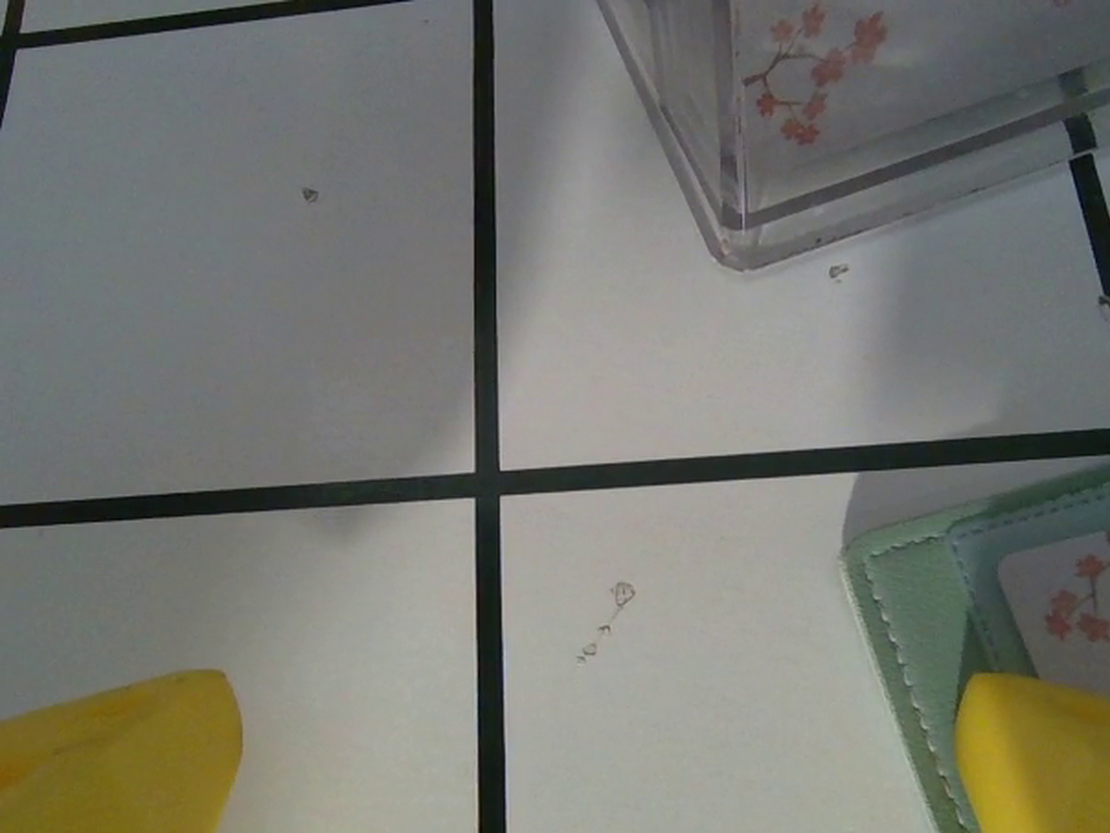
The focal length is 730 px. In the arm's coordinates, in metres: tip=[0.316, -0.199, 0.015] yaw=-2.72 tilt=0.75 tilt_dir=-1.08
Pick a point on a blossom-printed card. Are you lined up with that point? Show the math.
Blossom-printed card: pixel (1092, 598)
Where the gripper would land if lowered straight down: (599, 705)
Error right in the picture ≈ 0.069 m
Error up in the picture ≈ 0.014 m
Picture right, in the arm's axes = (cos(yaw), sin(yaw)) = (cos(-2.72), sin(-2.72)) = (-0.912, -0.409)
Picture up, in the arm's axes = (-sin(yaw), cos(yaw)) = (0.409, -0.912)
Move = error right * picture right + error up * picture up = 0.069 * (-0.912, -0.409) + 0.014 * (0.409, -0.912) = (-0.057, -0.041) m
Target = tip + move = (0.316, -0.199) + (-0.057, -0.041) = (0.259, -0.240) m
Length of the move = sqrt((-0.057)^2 + (-0.041)^2) = 0.070 m
Lined up (within 0.02 m)? 0.070 >= 0.02, so no
